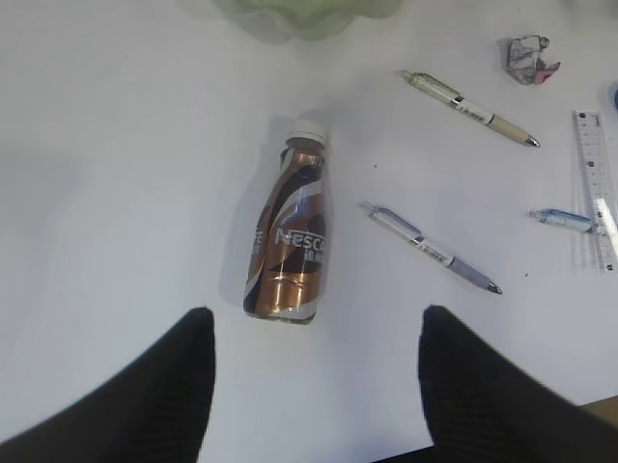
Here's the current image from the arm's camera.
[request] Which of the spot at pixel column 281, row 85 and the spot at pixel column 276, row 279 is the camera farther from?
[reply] The spot at pixel column 281, row 85.
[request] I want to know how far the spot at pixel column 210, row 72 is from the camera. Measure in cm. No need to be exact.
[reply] 42 centimeters.
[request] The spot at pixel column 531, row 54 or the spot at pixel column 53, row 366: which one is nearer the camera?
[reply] The spot at pixel column 53, row 366.
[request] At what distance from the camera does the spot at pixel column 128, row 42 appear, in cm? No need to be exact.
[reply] 41 centimeters.
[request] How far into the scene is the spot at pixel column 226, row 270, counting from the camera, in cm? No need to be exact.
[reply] 40 centimeters.
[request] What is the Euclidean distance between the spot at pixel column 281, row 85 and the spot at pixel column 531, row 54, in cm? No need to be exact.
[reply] 23 centimeters.
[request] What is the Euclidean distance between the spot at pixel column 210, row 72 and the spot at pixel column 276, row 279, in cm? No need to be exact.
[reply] 20 centimeters.
